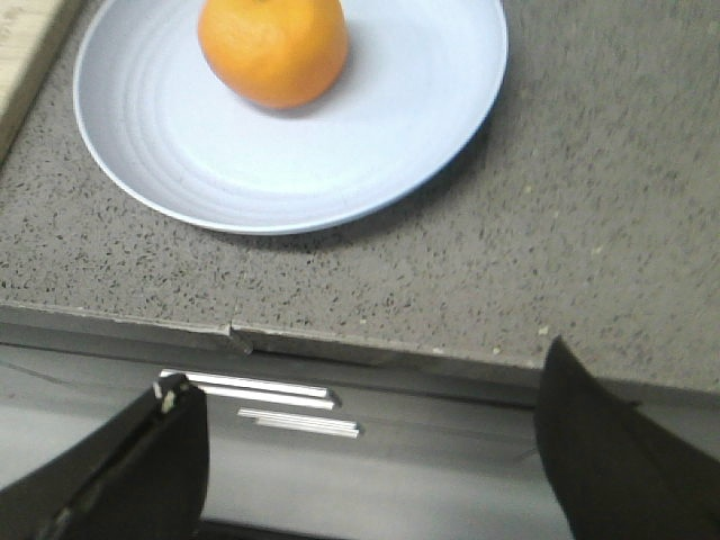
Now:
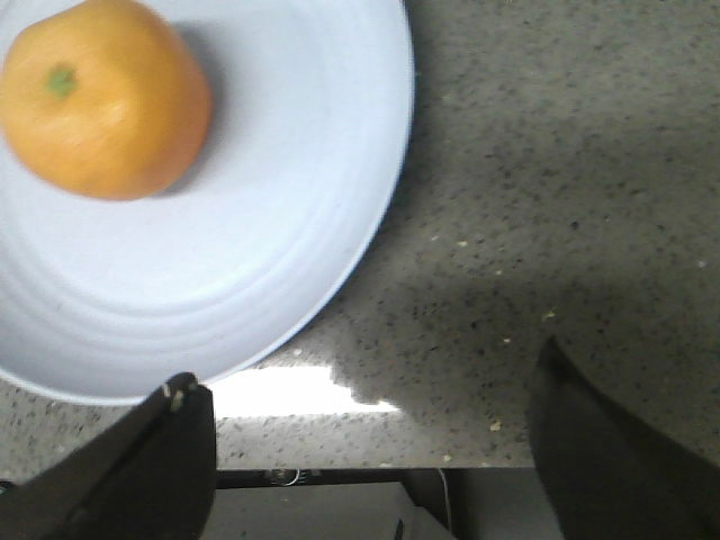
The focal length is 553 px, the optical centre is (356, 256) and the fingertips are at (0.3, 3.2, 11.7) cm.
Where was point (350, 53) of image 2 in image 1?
[455, 47]
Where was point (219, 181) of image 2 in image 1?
[334, 116]
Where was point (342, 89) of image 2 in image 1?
[444, 71]
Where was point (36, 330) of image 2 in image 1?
[159, 187]
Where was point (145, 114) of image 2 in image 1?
[314, 27]
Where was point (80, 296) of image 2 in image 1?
[201, 176]
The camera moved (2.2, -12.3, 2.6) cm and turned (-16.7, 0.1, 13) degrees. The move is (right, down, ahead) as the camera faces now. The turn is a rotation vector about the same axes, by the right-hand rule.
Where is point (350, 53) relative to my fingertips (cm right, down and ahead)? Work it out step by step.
In image 1: (455, 47)
Lens distortion: small
Without the rotation = (455, 47) rotated by (16.7, -0.1, -13) degrees = (393, -187)
Parallax in y = -187 − 53 = -240 px
Pixels from centre = -187 − 256 = -443 px
Depth = (focal length × move down − pixels from centre × move ahead) ÷ parallax = (553 × (-12.3) − (-443) × 2.6) ÷ (-240) = (-6801.9 − (-1151.8)) ÷ (-240) = -5650.1 ÷ (-240) = 23.5 cm
Right of the camera = (x − centre x) × depth ÷ focal length = (350 − 356) × 23.5 ÷ 553 = -0.3 cm
Down from the camera = (y − centre y) × depth ÷ focal length = (53 − 256) × 23.5 ÷ 553 = -8.6 cm
From the fingertips = (right, down, depth) − fingertips = (-0.3, -8.6, 23.5) − (0.3, 3.2, 11.7) = (-0.6, -11.8, 11.8) cm
Between the fingers? no
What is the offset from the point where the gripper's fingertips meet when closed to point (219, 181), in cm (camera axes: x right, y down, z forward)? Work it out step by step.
In image 1: (334, 116)
Lens distortion: small
Without the rotation = (334, 116) rotated by (16.7, -0.1, -13) degrees = (275, -63)
Parallax in y = -63 − 181 = -244 px
Pixels from centre = -63 − 256 = -319 px
Depth = (focal length × move down − pixels from centre × move ahead) ÷ parallax = (553 × (-12.3) − (-319) × 2.6) ÷ (-244) = (-6801.9 − (-829.4)) ÷ (-244) = -5972.5 ÷ (-244) = 24.5 cm
Right of the camera = (x − centre x) × depth ÷ focal length = (219 − 356) × 24.5 ÷ 553 = -6.1 cm
Down from the camera = (y − centre y) × depth ÷ focal length = (181 − 256) × 24.5 ÷ 553 = -3.3 cm
From the fingertips = (right, down, depth) − fingertips = (-6.1, -3.3, 24.5) − (0.3, 3.2, 11.7) = (-6.4, -6.5, 12.8) cm
Between the fingers? no
